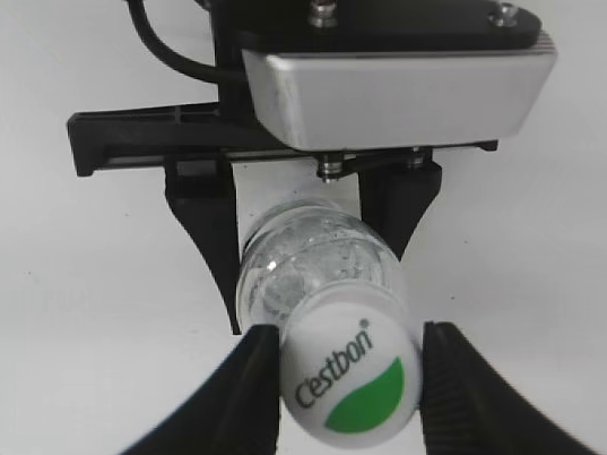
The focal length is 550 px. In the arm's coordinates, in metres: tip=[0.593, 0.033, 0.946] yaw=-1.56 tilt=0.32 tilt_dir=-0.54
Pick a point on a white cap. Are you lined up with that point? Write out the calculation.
White cap: pixel (353, 388)
Going straight down, the gripper lands at: (353, 367)
Gap right in the image ~ -0.002 m
Gap up in the image ~ -0.002 m
Image right, in the arm's axes = (cos(yaw), sin(yaw)) = (cos(-1.56), sin(-1.56)) = (0.011, -1.000)
Image up, in the arm's axes = (-sin(yaw), cos(yaw)) = (1.000, 0.011)
Move = gap right * image right + gap up * image up = -0.002 * (0.011, -1.000) + (-0.002) * (1.000, 0.011) = (-0.002, 0.002) m
Target = tip + move = (0.593, 0.033) + (-0.002, 0.002) = (0.591, 0.035) m
Distance to move = sqrt((-0.002)**2 + 0.002**2) = 0.003 m
Lined up (within 0.02 m)? 0.003 < 0.02, so yes
